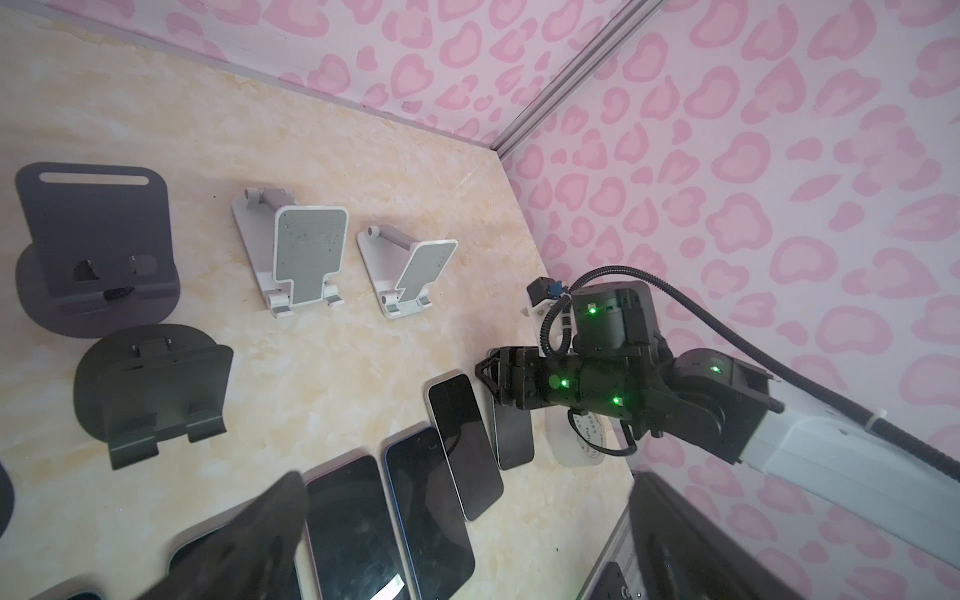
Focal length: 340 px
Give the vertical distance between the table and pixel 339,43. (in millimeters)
~57 mm

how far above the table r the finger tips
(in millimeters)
~258 mm

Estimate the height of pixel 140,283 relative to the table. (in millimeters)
~47 mm

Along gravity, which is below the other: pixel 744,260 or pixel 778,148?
Pixel 744,260

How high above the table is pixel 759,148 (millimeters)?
~370 mm

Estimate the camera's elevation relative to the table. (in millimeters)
~340 mm

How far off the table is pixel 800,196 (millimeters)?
~382 mm

